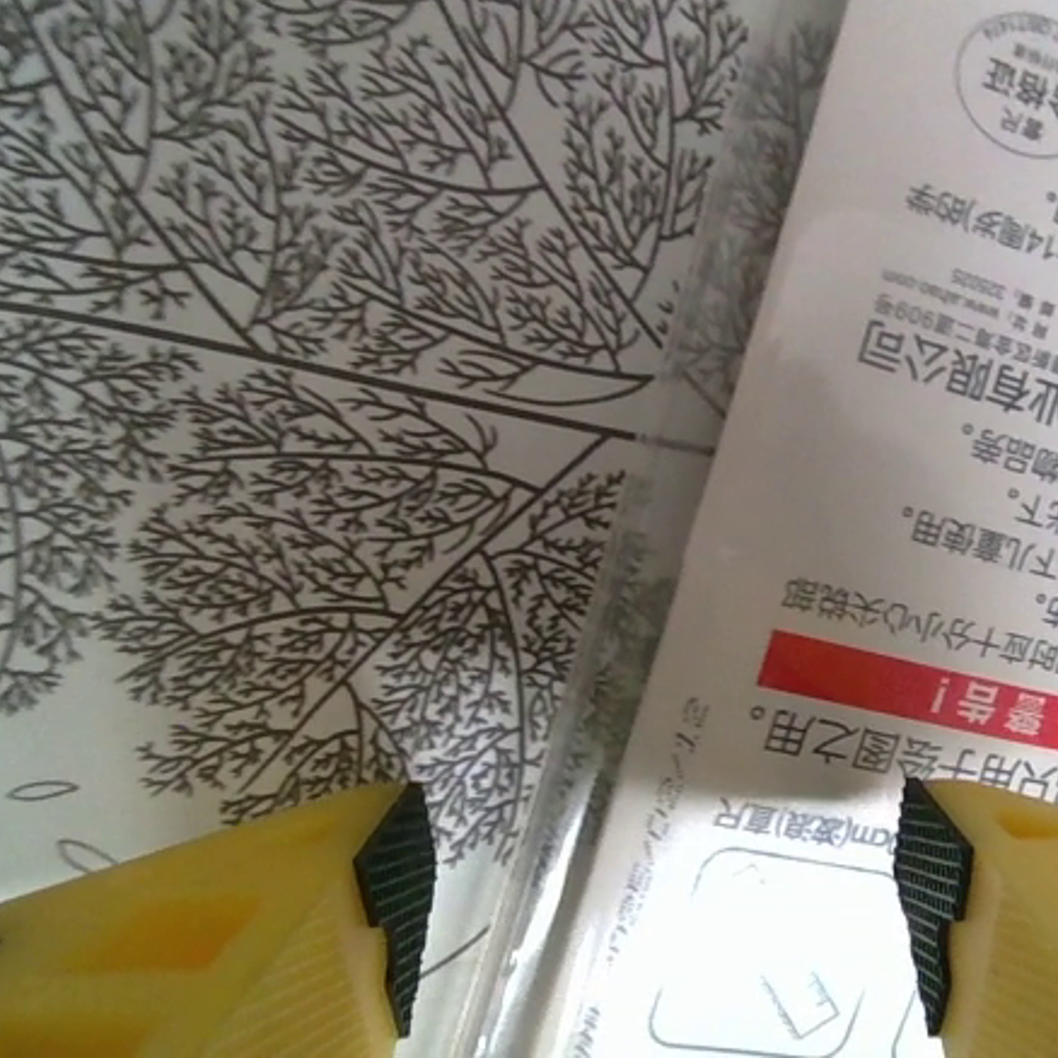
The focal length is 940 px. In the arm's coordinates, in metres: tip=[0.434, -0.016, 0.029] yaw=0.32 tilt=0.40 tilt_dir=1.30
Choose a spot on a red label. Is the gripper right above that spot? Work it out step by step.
Red label: at (817, 670)
Spot straight below the gripper: (643, 774)
Error right in the image ~ 0.021 m
Error up in the image ~ 0.011 m
Image right, in the arm's axes = (cos(yaw), sin(yaw)) = (cos(0.32), sin(0.32)) = (0.949, 0.315)
Image up, in the arm's axes = (-sin(yaw), cos(yaw)) = (-0.315, 0.949)
Move = error right * image right + error up * image up = 0.021 * (0.949, 0.315) + 0.011 * (-0.315, 0.949) = (0.016, 0.017) m
Goal = tip + move = (0.434, -0.016) + (0.016, 0.017) = (0.450, 0.001) m
Length of the move = sqrt(0.016**2 + 0.017**2) = 0.023 m
Lined up (within 0.02 m)? 0.023 >= 0.02, so no
